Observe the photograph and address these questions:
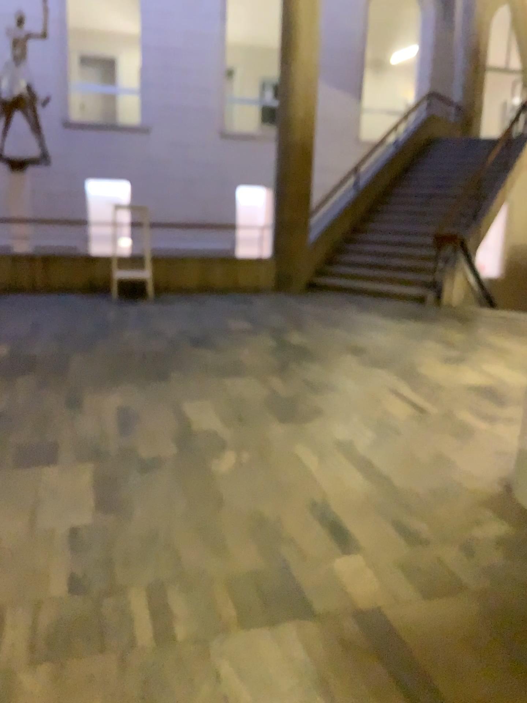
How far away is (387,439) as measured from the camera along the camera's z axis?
11.7 feet

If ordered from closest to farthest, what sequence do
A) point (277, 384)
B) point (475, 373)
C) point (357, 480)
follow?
point (357, 480), point (277, 384), point (475, 373)

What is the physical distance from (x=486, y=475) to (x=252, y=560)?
1.47 m

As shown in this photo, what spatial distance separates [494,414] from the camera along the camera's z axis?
401 cm

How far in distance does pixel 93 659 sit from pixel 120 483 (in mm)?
1124

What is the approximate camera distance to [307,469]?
10.2 ft

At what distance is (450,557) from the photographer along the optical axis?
7.85 feet

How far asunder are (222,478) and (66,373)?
2.08 metres

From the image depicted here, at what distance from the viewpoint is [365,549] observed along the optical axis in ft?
7.93

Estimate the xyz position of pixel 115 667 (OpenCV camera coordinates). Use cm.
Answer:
(-44, 96, 178)

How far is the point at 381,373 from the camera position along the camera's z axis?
4.85 m

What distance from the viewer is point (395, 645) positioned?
1.90 meters

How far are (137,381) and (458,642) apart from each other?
3.01 m

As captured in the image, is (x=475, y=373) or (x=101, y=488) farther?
(x=475, y=373)

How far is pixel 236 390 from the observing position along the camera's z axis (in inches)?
171

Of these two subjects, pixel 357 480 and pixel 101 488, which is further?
pixel 357 480

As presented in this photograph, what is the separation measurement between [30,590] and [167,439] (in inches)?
54.4

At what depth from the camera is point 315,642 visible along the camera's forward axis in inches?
74.7

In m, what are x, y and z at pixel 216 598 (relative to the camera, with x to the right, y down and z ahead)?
(-0.16, 0.89, 2.09)

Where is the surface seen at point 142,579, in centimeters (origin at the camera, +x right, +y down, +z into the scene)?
(-44, 86, 218)

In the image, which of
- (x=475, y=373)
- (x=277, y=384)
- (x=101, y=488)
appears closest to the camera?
(x=101, y=488)

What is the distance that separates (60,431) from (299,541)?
5.62ft
